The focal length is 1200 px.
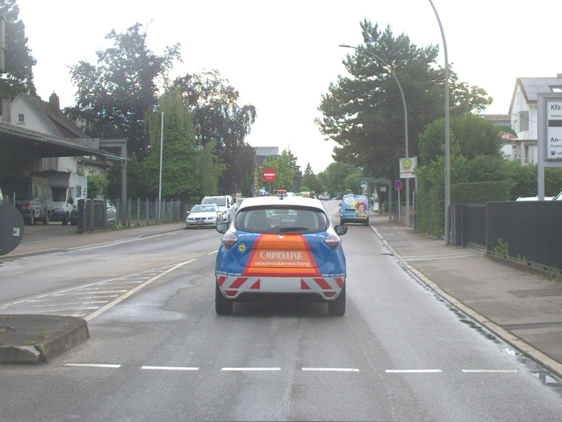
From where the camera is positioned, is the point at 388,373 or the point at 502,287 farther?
the point at 502,287

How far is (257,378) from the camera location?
10.5 metres

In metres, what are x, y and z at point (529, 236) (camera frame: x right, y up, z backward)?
(5.22, -0.52, -25.29)

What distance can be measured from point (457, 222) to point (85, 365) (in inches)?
1154

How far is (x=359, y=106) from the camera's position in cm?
7673

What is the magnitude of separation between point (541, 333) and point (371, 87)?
61.5 meters

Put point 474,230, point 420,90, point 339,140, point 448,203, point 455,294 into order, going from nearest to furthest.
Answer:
point 455,294
point 474,230
point 448,203
point 420,90
point 339,140

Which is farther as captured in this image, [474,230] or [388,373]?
[474,230]

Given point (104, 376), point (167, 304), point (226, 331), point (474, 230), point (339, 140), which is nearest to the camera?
point (104, 376)

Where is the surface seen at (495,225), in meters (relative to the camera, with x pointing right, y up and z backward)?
(5.83, -0.39, -32.61)

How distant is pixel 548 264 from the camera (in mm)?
23094

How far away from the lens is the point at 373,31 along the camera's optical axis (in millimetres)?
76775

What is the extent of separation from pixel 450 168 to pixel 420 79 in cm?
2846

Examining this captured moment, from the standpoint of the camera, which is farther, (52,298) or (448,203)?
(448,203)

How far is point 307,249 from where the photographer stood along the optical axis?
14823mm

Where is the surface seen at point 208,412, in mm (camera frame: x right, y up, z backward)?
(-525, -1450, -8744)

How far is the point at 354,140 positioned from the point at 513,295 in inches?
2328

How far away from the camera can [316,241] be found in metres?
14.9

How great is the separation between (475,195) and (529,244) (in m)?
18.5

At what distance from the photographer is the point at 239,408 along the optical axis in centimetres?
898

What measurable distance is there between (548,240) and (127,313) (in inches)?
393

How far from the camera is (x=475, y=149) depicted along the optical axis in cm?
4607

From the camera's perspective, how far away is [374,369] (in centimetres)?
1104
